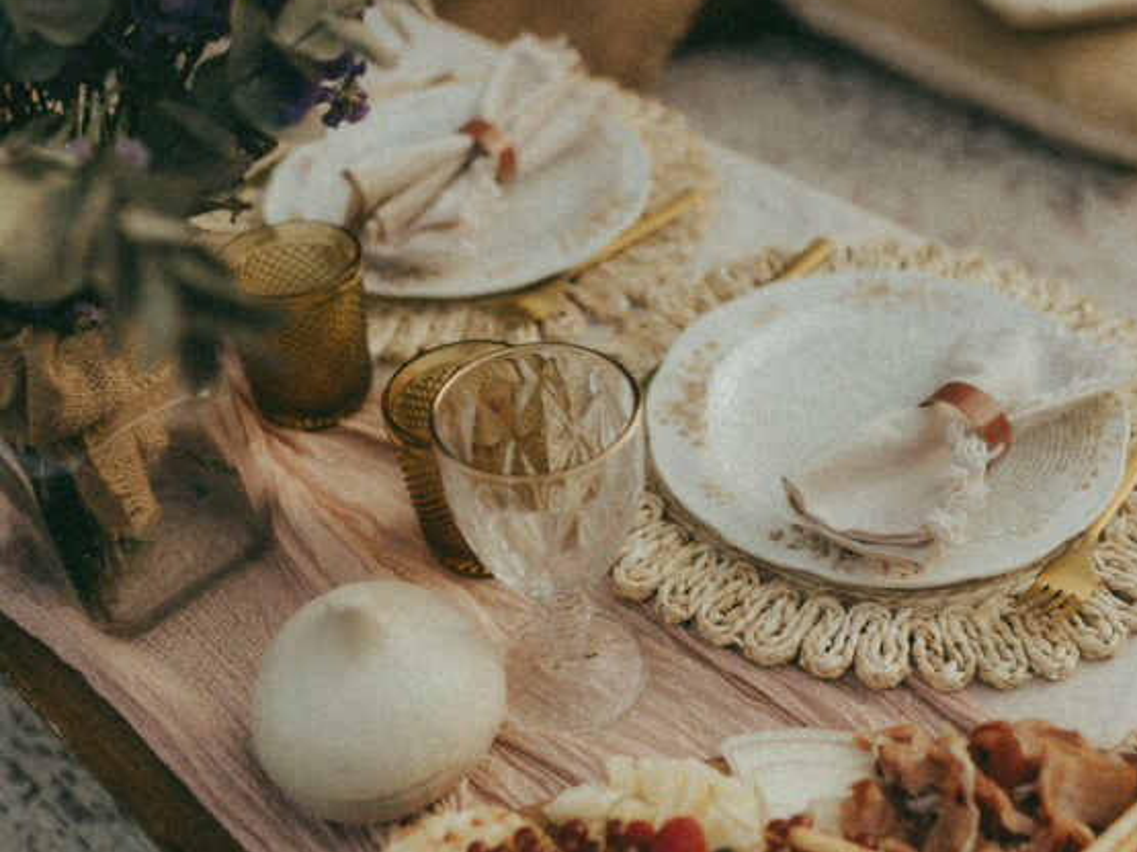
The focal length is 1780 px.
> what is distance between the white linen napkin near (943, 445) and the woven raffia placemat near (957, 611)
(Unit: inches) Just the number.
3.4
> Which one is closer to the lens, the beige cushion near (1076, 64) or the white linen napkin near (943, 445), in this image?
white linen napkin
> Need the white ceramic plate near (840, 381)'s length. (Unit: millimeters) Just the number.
268
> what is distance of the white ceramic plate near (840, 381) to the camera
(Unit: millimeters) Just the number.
1025
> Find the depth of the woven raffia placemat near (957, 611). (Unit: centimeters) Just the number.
90.3
